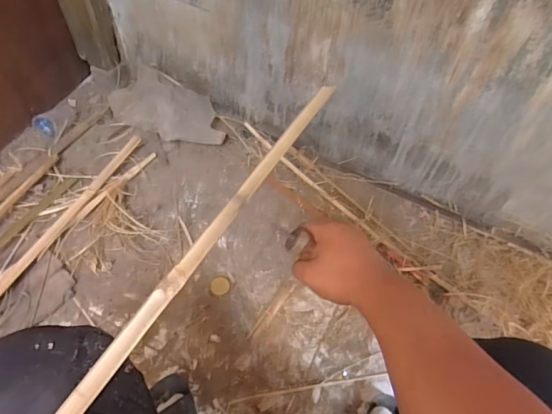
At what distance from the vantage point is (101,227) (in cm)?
88.7

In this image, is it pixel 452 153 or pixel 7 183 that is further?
pixel 7 183

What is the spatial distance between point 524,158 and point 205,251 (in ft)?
2.228

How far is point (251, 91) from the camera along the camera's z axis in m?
1.011

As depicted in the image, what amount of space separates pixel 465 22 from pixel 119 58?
2.865ft

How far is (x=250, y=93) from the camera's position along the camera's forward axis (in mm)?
1016

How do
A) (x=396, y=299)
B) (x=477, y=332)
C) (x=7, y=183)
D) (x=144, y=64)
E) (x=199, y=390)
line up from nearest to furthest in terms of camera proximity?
(x=396, y=299) < (x=199, y=390) < (x=477, y=332) < (x=7, y=183) < (x=144, y=64)

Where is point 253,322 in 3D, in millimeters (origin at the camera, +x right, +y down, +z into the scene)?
(-44, 226, 807)

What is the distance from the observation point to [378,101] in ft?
2.813

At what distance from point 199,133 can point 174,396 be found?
58.8 centimetres

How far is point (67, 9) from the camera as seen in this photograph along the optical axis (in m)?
0.994

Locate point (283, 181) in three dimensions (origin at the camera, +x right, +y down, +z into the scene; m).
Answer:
(0.019, -0.063, 1.006)

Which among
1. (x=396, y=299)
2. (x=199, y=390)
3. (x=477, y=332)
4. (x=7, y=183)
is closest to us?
(x=396, y=299)

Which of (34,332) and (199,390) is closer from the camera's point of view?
(34,332)

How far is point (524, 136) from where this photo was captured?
2.512 feet

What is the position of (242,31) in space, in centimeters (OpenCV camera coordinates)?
(-7.2, -37.6, 88.3)

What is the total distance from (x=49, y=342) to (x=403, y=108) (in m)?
0.735

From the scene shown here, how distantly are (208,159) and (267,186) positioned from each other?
169 mm

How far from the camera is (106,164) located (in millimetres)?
1003

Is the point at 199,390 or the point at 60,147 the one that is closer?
the point at 199,390

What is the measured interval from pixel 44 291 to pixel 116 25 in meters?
0.680

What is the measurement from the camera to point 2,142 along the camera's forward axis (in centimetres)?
100.0

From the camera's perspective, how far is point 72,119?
1.060m
